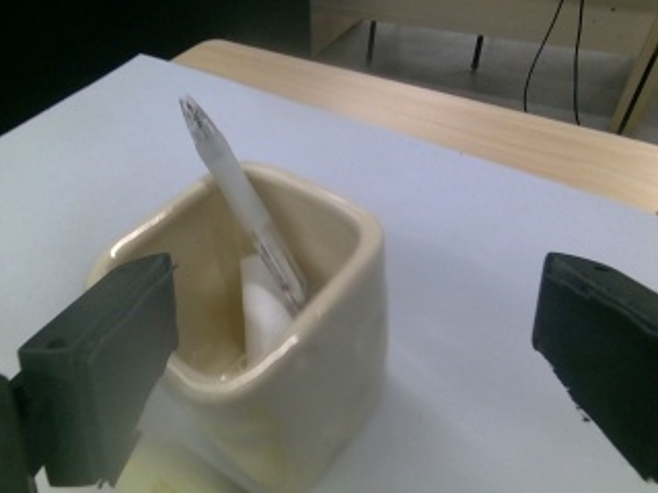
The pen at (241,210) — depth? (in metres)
0.169 m.

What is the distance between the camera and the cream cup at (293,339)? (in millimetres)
The depth is 119 mm.

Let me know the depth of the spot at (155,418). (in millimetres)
The depth is 221 mm.

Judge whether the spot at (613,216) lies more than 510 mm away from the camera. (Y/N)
N.

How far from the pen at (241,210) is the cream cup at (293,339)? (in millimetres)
That's roughly 67 mm.

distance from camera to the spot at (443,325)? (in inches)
About 9.4 in.

